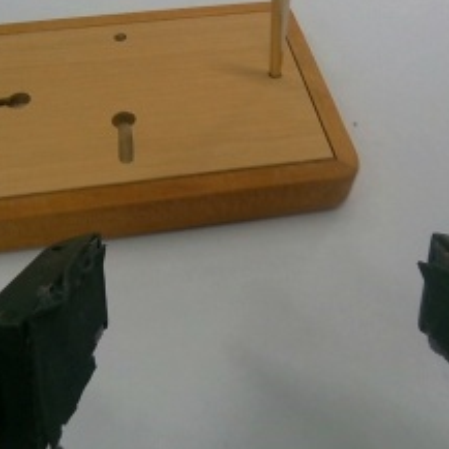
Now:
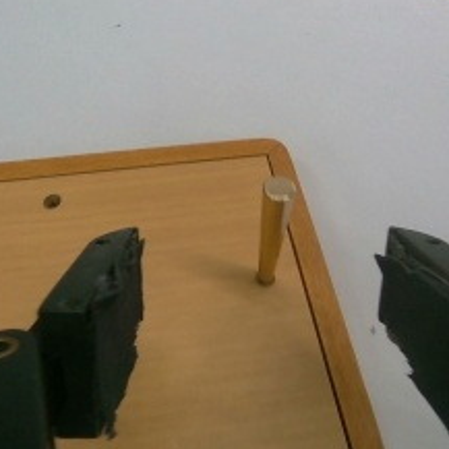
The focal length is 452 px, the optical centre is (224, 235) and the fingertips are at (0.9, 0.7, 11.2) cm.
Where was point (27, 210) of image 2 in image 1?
[102, 42]
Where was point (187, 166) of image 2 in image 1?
[216, 16]
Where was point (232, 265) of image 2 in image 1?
[251, 68]
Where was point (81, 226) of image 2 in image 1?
[142, 50]
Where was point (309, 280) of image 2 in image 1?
[306, 75]
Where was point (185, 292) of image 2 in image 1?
[214, 82]
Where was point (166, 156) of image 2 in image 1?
[201, 12]
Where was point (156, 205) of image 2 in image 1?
[195, 38]
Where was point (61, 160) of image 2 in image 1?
[122, 15]
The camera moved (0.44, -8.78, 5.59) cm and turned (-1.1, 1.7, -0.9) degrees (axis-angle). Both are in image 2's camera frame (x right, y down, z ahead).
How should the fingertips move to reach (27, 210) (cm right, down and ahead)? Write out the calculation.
Same point in image 1: (102, 42)
Lens distortion: small
Without the rotation = (102, 42) rotated by (1.1, -1.7, 0.9) degrees = (90, 28)
Parallax in y = 28 - 210 = -182 px
Pixels from centre = 28 - 235 = -207 px
Depth = (focal length * move down - pixels from centre * move ahead) / parallax = (452 * (-8.78) - (-207) * 5.59) / (-182) = (-3968.56 - (-1157.13)) / (-182) = -2811.43 / (-182) = 15.4 cm
Right of the camera = (x - centre x) * depth / focal length = (27 - 224) * 15.4 / 452 = -6.7 cm
Down from the camera = (y - centre y) * depth / focal length = (210 - 235) * 15.4 / 452 = -0.9 cm
Offset = (right, down, depth) - fingertips = (-6.7, -0.9, 15.4) - (0.9, 0.7, 11.2) = (-7.6, -1.6, 4.2) cm
Between the fingers? no
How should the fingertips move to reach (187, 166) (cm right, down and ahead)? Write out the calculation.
Same point in image 1: (216, 16)
Lens distortion: small
Without the rotation = (216, 16) rotated by (1.1, -1.7, 0.9) degrees = (206, 5)
Parallax in y = 5 - 166 = -161 px
Pixels from centre = 5 - 235 = -230 px
Depth = (focal length * move down - pixels from centre * move ahead) / parallax = (452 * (-8.78) - (-230) * 5.59) / (-161) = (-3968.56 - (-1285.7)) / (-161) = -2682.86 / (-161) = 16.7 cm
Right of the camera = (x - centre x) * depth / focal length = (187 - 224) * 16.7 / 452 = -1.4 cm
Down from the camera = (y - centre y) * depth / focal length = (166 - 235) * 16.7 / 452 = -2.5 cm
Offset = (right, down, depth) - fingertips = (-1.4, -2.5, 16.7) - (0.9, 0.7, 11.2) = (-2.3, -3.2, 5.5) cm
Between the fingers? no
